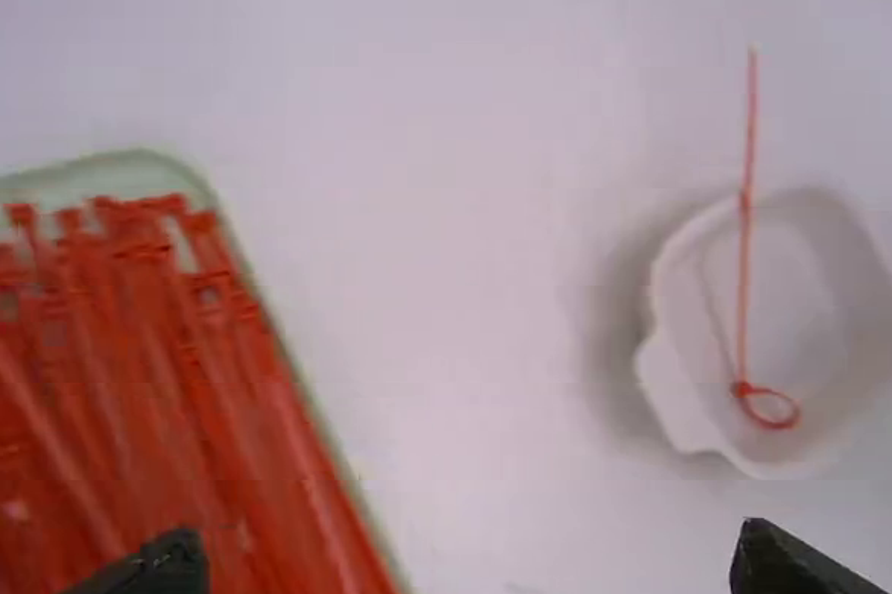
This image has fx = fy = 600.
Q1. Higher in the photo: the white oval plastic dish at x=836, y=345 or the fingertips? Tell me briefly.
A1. The white oval plastic dish at x=836, y=345 is higher in the photo.

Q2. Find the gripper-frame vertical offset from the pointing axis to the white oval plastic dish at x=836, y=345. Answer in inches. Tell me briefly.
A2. You'd move 4.0 in down.

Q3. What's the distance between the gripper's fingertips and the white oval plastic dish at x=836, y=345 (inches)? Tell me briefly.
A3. approx 15.0 in

